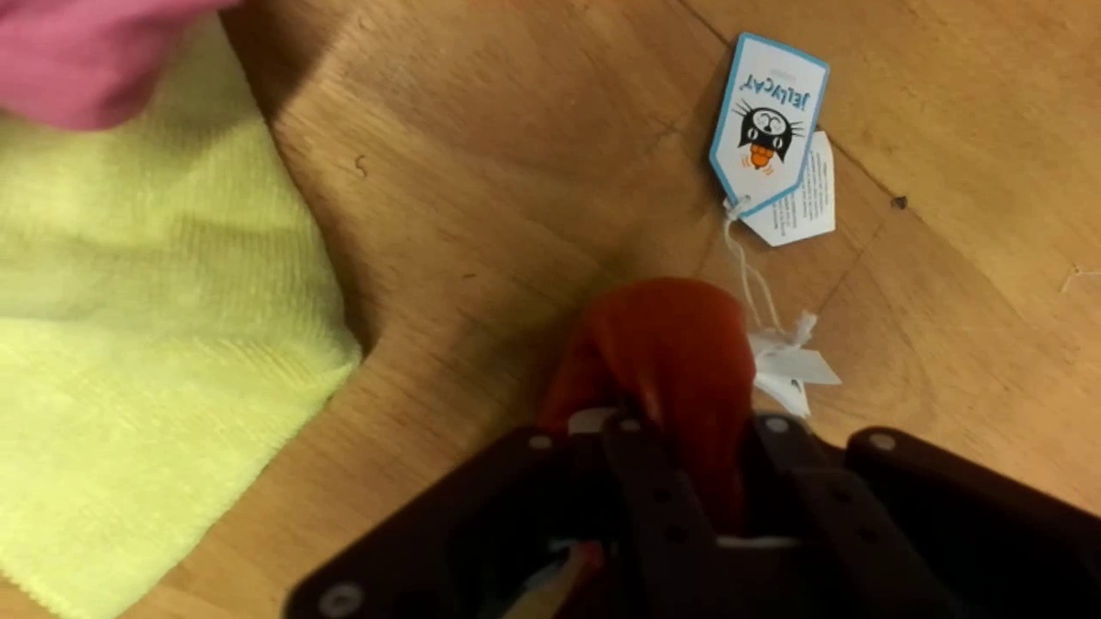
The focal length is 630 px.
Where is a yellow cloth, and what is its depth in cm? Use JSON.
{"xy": [173, 388], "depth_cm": 16.7}
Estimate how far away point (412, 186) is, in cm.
17.9
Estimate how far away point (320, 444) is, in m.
0.190
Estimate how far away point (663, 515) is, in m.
0.093
